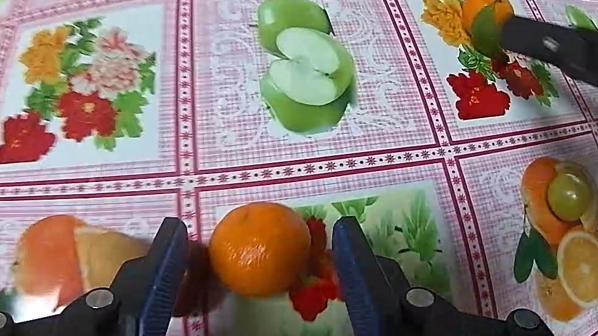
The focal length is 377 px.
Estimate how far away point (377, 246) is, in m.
0.14
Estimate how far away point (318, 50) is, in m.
0.19
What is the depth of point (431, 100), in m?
0.18
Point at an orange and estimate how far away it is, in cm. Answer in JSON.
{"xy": [259, 248], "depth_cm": 11.7}
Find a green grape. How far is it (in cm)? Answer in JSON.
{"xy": [568, 193], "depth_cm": 13.5}
